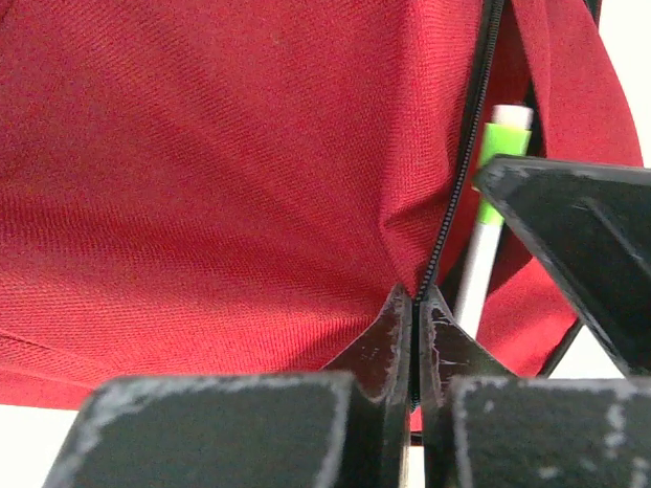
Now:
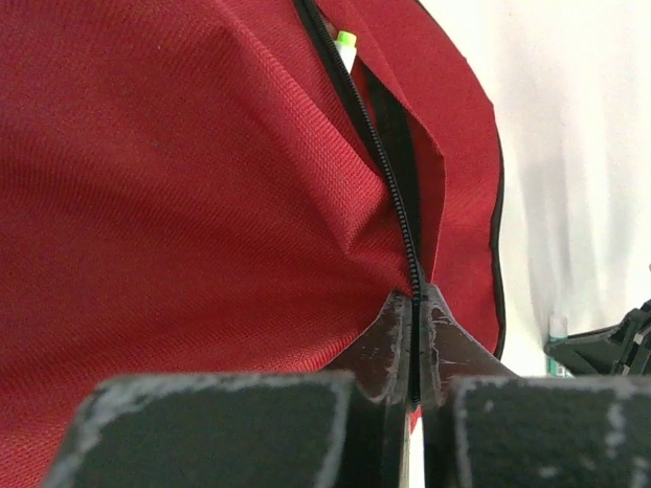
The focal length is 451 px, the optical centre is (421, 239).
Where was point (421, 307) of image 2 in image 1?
on the gripper
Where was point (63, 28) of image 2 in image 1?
out of view
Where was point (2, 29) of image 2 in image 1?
out of view
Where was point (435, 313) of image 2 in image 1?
on the gripper
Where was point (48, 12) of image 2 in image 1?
out of view
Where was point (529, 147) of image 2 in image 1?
out of view
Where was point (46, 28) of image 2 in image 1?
out of view
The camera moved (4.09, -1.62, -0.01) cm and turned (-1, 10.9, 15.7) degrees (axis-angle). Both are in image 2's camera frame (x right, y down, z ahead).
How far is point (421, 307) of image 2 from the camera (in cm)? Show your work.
Match in image 1: it moves with the camera, so can't triangulate
Depth by eye ≈ 11.9 cm
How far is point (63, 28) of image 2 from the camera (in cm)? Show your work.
Match in image 1: out of view, so can't triangulate
Depth by eye ≈ 15.7 cm
